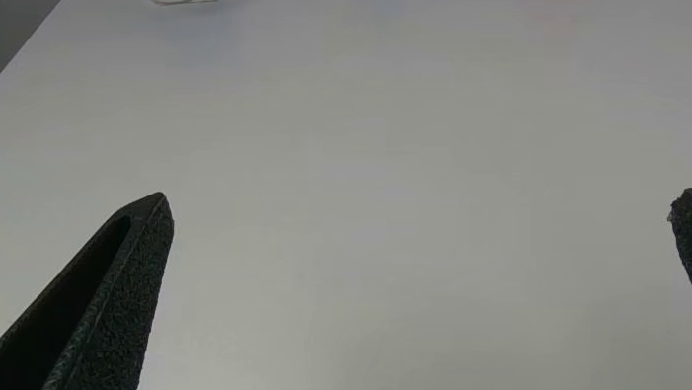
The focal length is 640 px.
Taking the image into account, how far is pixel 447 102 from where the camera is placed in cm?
37.5

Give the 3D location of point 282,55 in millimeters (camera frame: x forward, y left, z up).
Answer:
(439, 42, 93)

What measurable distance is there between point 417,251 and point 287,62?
0.641 feet

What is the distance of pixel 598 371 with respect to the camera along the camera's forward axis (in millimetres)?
230

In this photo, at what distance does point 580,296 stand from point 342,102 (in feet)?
0.63

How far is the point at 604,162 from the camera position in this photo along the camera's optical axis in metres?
0.32

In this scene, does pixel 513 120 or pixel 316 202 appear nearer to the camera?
pixel 316 202

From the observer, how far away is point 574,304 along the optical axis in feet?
0.84

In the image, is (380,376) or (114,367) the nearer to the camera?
(114,367)

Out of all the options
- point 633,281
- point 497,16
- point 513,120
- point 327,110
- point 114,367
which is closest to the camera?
point 114,367

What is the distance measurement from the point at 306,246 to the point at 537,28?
23.7 centimetres

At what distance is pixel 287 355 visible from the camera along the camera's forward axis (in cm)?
25.4

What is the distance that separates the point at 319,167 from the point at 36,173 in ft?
0.54

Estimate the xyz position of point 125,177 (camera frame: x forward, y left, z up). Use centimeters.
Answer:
(35.7, 12.0, 0.9)

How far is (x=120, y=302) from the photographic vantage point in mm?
98

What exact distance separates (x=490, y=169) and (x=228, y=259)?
138 millimetres

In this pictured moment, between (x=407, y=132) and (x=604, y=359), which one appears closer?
(x=604, y=359)

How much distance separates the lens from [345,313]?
0.27 metres

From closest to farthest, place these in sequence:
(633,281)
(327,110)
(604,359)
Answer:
1. (604,359)
2. (633,281)
3. (327,110)

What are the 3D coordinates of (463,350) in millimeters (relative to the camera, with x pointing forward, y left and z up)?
(246, -47, -61)

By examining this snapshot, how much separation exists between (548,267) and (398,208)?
3.05 inches

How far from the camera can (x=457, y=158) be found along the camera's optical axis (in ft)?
1.10

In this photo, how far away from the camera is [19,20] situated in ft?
2.77
